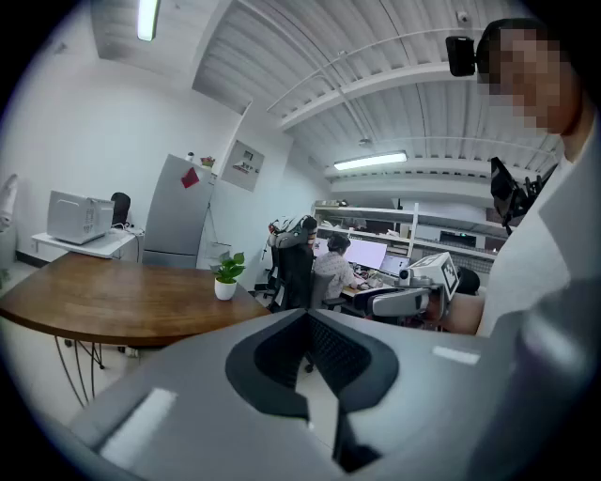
The depth of the spot at x=279, y=262 is 1.3 m.
In the depth comparison of the spot at x=216, y=256 and the spot at x=183, y=223, the closer one is the spot at x=183, y=223.
Given the spot at x=408, y=245 and the spot at x=418, y=185, the farther one from the lens is the spot at x=418, y=185.
The spot at x=240, y=211 and the spot at x=183, y=223 sit about 0.8 m from each other.
The camera sees the spot at x=233, y=179 at a depth of 1.6 m.
The spot at x=279, y=262 and the spot at x=233, y=179 sit about 1.2 m from each other.
The depth of the spot at x=240, y=211 is 1.8 m.
